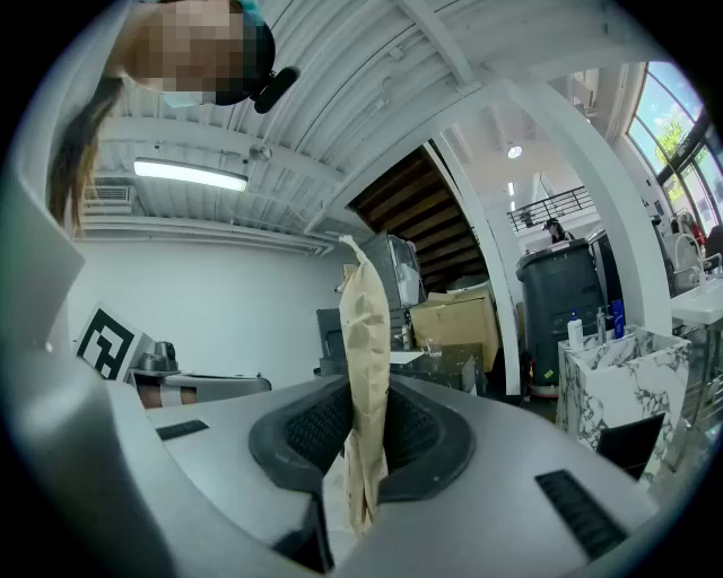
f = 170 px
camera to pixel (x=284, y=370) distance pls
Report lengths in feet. Depth: 7.9 ft.
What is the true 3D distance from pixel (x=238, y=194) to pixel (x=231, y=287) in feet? I get 4.4 ft.
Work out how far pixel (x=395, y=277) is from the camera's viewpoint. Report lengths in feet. That's 5.4 ft.
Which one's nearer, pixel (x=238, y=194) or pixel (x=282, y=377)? Pixel (x=238, y=194), by the look of it.
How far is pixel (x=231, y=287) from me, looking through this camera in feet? Around 7.2 ft.
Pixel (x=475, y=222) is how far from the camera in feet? Maybe 3.5 ft.
